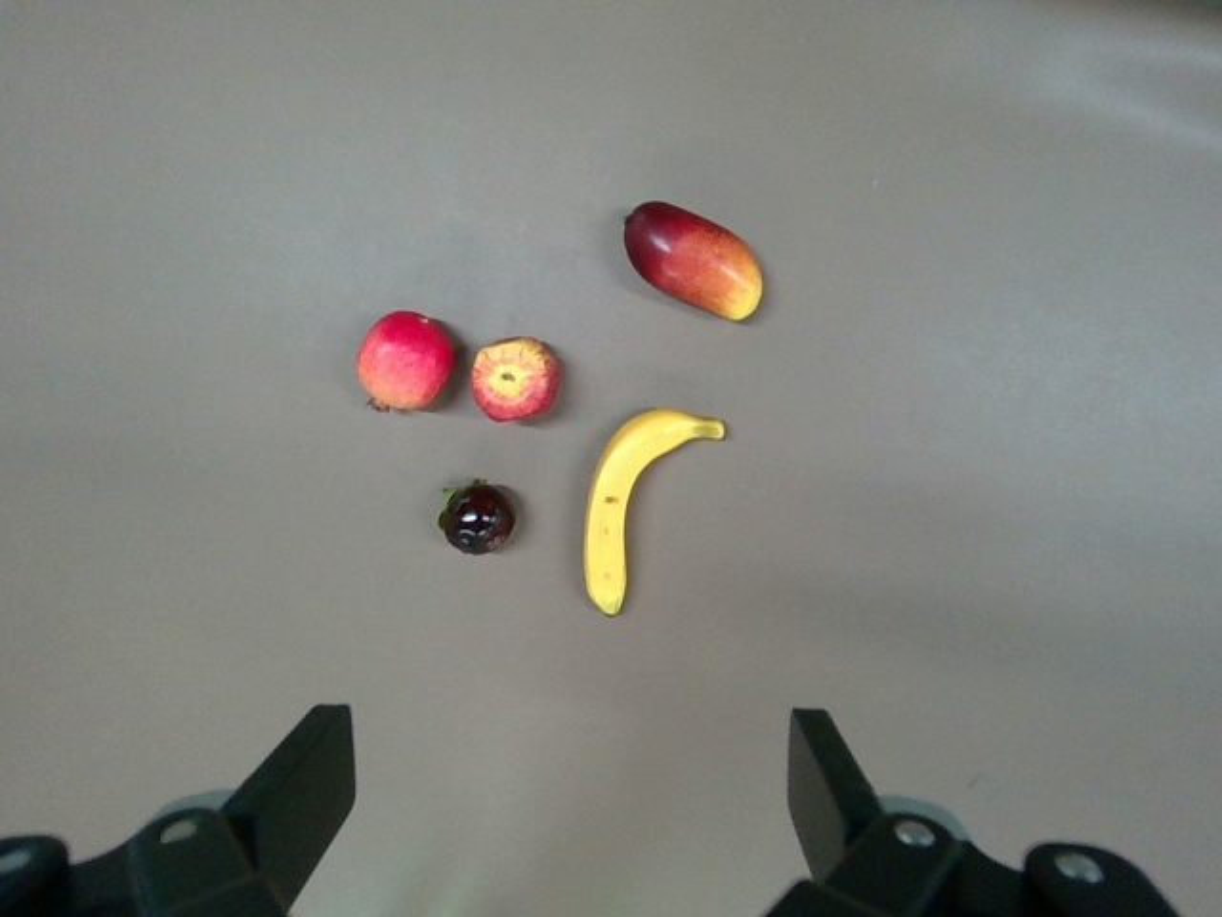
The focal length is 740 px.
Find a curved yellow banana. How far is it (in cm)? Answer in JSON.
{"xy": [655, 430], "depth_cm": 60.7}
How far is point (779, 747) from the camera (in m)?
0.668
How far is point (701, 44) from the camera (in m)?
0.590
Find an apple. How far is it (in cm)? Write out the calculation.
Location: (516, 373)
Endpoints: (472, 379), (560, 379)
Size in the image = 560 − 472 = 88 px
Physical size ≈ 6.9 cm
Distance = focal length × physical size ÷ size in the image = 740 × 6.9 ÷ 88 = 58.0 cm
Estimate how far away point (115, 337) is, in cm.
66.2
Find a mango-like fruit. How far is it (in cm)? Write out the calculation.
Location: (684, 256)
Endpoints: (625, 226), (760, 293)
Size in the image = √((760 − 625)² + (293 − 226)²) = 151 px
Physical size ≈ 11.8 cm
Distance = focal length × physical size ÷ size in the image = 740 × 11.8 ÷ 151 = 57.8 cm
